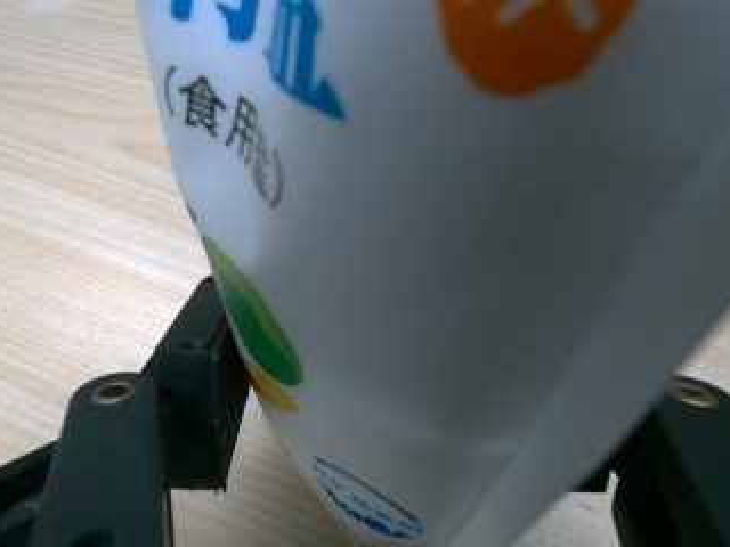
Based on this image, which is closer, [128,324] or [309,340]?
[309,340]

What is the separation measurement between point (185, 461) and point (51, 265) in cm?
10.4

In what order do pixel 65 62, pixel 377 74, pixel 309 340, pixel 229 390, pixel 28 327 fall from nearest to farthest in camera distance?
pixel 377 74
pixel 309 340
pixel 229 390
pixel 28 327
pixel 65 62

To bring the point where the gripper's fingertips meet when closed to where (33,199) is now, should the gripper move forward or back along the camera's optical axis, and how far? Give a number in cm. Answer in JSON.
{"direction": "forward", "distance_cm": 5.1}

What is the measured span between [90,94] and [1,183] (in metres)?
0.065

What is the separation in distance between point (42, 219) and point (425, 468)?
155 mm

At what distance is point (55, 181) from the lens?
17.2 cm

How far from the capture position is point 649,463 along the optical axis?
6.7cm

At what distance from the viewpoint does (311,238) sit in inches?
1.96

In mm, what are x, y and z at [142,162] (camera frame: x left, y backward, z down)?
(85, -182, -42)

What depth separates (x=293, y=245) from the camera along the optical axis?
0.168 ft

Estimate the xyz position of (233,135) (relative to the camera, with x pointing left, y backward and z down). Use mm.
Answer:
(14, -50, -14)

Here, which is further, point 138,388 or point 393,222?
point 138,388

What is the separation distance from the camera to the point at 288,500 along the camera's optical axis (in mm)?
110

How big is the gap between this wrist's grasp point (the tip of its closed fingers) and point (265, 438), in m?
0.039

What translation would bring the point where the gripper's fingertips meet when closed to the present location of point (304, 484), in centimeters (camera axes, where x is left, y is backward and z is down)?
(1.4, 0.0, 4.0)

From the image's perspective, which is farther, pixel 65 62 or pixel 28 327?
pixel 65 62

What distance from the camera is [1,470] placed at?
63 millimetres

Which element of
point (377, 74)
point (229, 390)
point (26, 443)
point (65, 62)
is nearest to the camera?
point (377, 74)

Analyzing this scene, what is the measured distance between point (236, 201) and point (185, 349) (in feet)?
0.094

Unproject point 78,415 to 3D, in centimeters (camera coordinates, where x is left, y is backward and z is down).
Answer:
(3.7, -6.1, 1.9)

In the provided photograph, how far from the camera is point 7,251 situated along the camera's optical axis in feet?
0.485

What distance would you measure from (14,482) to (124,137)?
0.530 ft

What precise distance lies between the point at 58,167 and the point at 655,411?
0.197 meters

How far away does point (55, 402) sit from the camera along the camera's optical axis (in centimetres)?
11.8

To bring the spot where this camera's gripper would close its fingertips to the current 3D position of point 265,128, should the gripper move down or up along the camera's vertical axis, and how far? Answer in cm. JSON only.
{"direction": "up", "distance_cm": 2.2}

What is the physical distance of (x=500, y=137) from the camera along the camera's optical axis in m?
0.039
